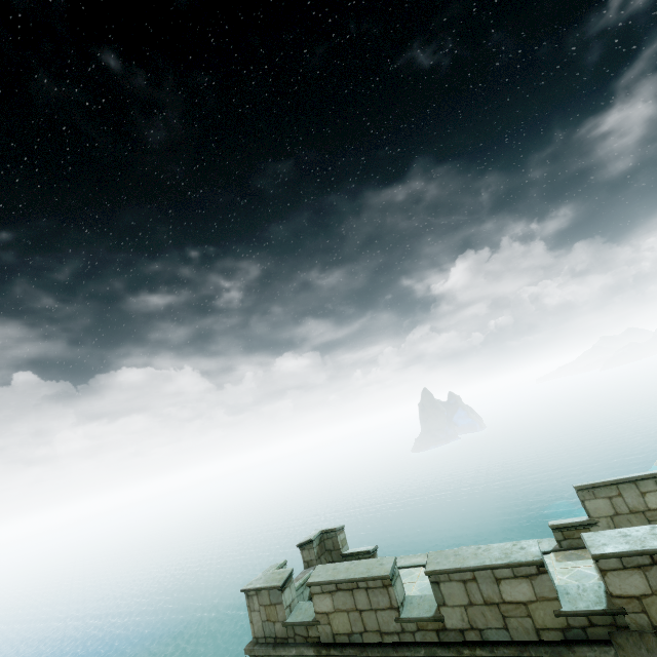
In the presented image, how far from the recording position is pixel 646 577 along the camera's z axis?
5324mm

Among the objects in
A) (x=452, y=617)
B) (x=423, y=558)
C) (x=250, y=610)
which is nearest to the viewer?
(x=452, y=617)

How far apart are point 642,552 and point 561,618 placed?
1798 millimetres

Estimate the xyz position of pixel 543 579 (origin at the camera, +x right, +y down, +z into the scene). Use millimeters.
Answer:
(3877, 4525, 5922)

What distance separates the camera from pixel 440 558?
274 inches

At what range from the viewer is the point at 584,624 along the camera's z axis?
558cm

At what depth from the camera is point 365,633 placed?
719 cm

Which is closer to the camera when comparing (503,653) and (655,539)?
(655,539)

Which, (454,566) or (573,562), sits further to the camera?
(573,562)

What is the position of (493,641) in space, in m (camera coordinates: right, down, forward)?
(3.07, 5.83, 6.12)

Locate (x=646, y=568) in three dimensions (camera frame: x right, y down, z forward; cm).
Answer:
(517, 390, 534)

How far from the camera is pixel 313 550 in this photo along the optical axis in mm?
10922

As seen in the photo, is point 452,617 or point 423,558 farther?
point 423,558

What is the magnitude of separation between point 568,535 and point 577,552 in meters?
0.39

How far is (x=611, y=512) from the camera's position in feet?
26.7

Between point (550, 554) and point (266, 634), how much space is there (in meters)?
7.54

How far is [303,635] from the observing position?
786cm

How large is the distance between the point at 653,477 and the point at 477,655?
232 inches

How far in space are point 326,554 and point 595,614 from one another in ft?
26.1

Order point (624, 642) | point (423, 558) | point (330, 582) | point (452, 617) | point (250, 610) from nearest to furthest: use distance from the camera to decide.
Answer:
point (624, 642) → point (452, 617) → point (330, 582) → point (250, 610) → point (423, 558)

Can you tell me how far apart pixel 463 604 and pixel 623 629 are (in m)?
2.47

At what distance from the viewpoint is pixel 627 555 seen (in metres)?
5.43

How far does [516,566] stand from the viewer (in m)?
6.09
